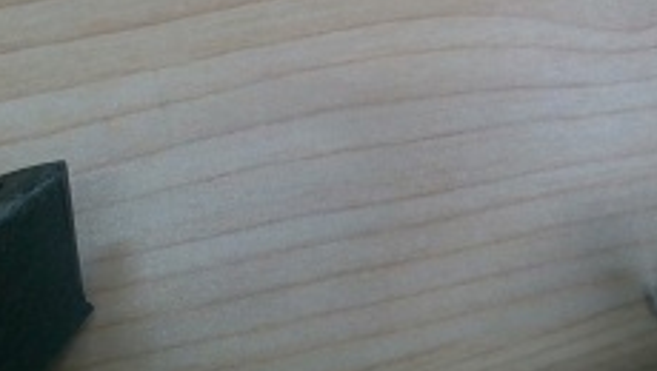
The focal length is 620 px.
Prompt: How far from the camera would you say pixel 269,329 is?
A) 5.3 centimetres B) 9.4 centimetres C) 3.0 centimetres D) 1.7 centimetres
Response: B

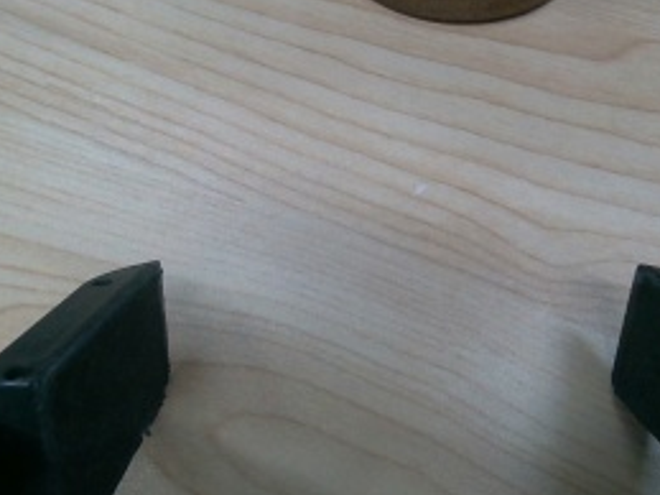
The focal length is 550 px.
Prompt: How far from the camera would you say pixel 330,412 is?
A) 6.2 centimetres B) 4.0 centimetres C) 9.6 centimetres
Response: C

